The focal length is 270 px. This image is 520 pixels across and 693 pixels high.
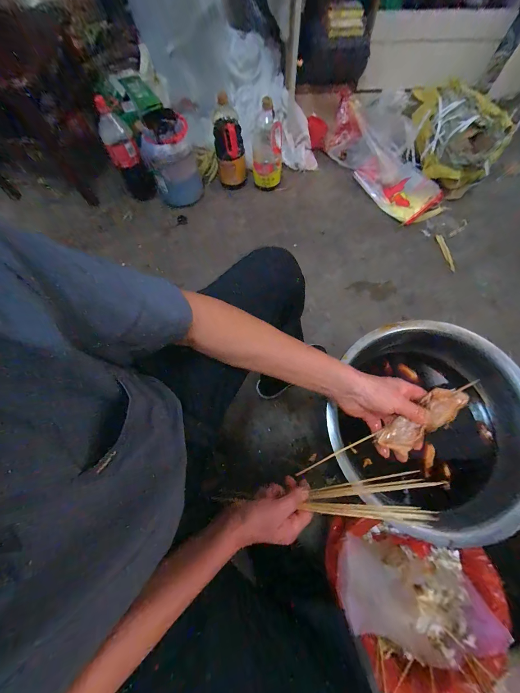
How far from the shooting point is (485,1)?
824 mm

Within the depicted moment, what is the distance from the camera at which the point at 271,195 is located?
1.10 meters

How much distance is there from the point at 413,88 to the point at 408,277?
0.70 m

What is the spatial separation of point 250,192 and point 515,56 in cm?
98.8

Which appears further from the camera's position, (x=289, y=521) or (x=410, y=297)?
(x=410, y=297)

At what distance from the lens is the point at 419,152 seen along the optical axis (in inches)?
38.37

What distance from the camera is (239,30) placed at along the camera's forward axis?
83.0cm

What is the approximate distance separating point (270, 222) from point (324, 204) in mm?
228

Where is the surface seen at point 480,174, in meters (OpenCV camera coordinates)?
(0.780, -0.608, 0.946)

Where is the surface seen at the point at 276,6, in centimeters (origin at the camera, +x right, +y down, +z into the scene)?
(5.0, -101.1, 79.4)

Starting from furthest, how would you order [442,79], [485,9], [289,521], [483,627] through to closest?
1. [442,79]
2. [485,9]
3. [483,627]
4. [289,521]

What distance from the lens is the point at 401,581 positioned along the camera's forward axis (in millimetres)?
450

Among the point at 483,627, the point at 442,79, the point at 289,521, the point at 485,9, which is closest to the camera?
the point at 289,521

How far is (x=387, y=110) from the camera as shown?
1.01 metres

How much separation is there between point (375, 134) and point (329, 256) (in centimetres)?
46.6

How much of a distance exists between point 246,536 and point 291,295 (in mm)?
344

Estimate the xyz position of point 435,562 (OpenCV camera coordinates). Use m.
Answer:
(0.308, 0.378, 0.470)

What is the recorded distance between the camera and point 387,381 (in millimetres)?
372

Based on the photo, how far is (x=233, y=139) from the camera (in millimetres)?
915

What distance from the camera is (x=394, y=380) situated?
37.7 cm

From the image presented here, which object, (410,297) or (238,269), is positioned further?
(410,297)

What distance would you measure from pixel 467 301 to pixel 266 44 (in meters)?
1.10

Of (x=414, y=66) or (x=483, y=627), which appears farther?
(x=414, y=66)
